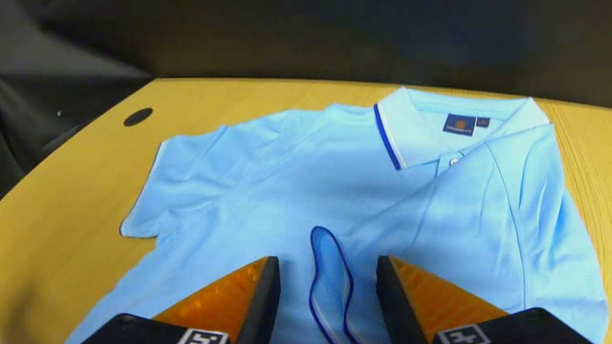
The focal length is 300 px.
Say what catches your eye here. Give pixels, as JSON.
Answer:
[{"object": "wood-grain tabletop", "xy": [46, 226]}]

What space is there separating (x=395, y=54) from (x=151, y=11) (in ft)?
1.089

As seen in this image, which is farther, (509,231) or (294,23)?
(294,23)

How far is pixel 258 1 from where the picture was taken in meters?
0.255

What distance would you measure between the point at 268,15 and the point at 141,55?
1.017 ft

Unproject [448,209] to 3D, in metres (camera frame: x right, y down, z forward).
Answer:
(0.094, 0.031, 0.180)

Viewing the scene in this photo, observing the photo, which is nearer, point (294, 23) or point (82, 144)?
point (294, 23)

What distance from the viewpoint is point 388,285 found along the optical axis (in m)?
0.122

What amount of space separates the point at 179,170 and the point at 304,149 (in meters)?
0.129

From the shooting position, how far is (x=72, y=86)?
1.628ft

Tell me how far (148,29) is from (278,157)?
1.065 feet

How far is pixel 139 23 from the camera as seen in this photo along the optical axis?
34.2 cm

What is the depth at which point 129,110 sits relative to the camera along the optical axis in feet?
1.398

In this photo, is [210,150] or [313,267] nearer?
[313,267]

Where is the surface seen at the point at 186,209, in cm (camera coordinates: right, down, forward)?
(-10.0, 3.8, 23.3)

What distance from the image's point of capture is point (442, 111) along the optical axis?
0.268 metres

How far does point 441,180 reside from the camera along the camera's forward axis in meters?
0.199

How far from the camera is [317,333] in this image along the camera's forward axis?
0.138m
